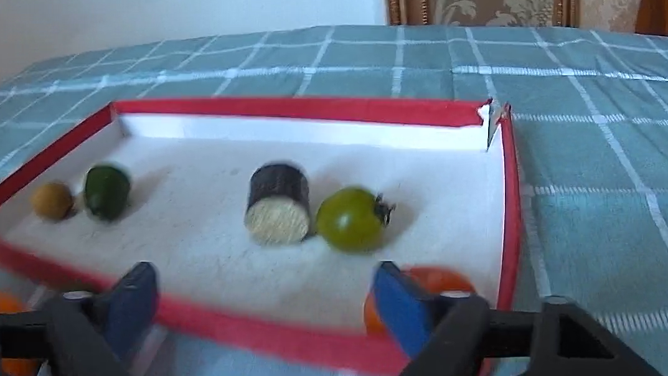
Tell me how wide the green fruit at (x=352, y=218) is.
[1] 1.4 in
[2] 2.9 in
[1]
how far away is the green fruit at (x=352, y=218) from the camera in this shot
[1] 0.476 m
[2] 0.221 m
[2]
